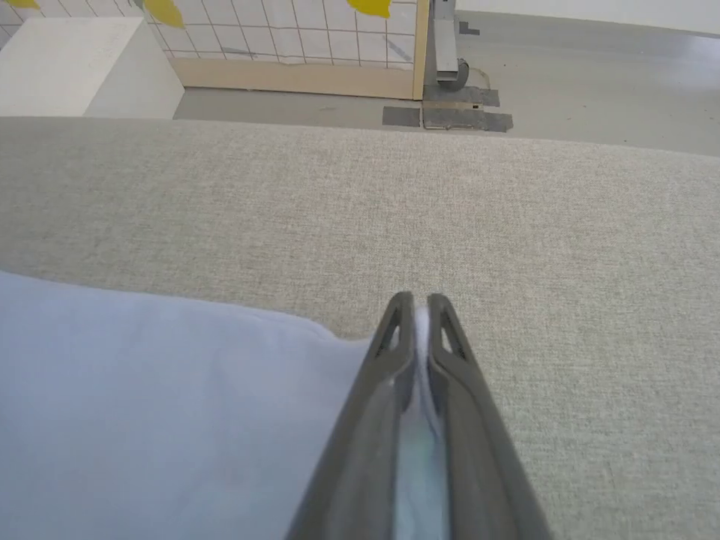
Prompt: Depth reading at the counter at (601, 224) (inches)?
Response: About 6.9 inches

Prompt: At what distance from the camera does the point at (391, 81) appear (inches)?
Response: About 27.1 inches

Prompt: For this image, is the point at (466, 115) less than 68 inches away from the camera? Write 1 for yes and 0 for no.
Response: 1

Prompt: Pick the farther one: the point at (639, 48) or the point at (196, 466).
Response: The point at (639, 48)

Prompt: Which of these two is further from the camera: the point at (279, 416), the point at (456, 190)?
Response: The point at (456, 190)

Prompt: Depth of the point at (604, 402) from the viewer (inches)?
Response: About 5.2 inches

